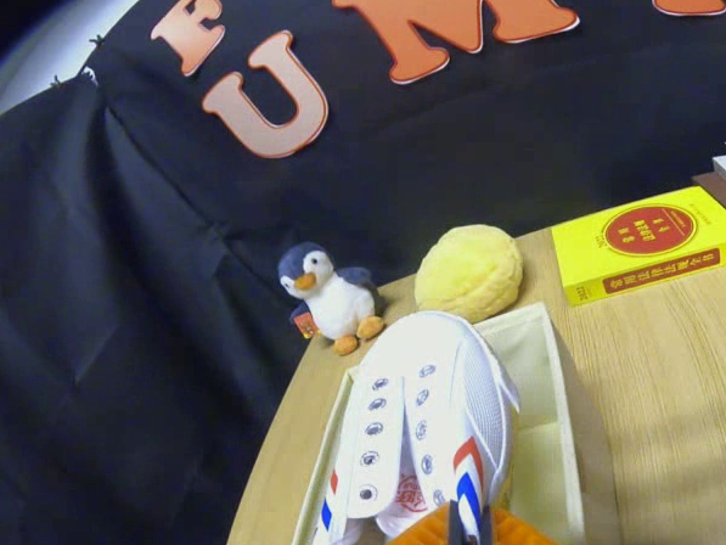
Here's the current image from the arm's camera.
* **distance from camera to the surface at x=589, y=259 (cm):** 46
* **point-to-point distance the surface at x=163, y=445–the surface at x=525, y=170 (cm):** 106
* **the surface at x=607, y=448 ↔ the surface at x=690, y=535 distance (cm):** 12
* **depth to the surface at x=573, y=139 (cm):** 62
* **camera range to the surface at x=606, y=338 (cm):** 38
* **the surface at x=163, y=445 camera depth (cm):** 81
